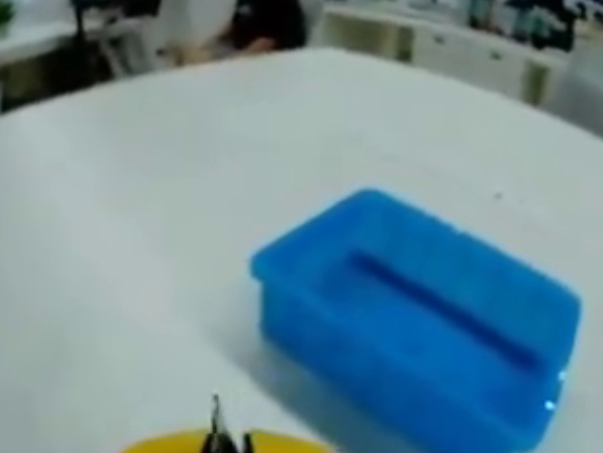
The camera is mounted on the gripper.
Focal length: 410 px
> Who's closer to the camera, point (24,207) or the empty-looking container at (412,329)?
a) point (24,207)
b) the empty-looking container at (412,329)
b
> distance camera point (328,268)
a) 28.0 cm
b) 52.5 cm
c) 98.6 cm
a
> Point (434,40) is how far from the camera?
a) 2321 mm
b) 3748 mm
a
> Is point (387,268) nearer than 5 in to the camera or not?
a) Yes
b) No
b
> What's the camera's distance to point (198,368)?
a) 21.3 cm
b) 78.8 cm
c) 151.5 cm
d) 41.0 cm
a
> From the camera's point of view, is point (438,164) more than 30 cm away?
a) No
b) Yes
b
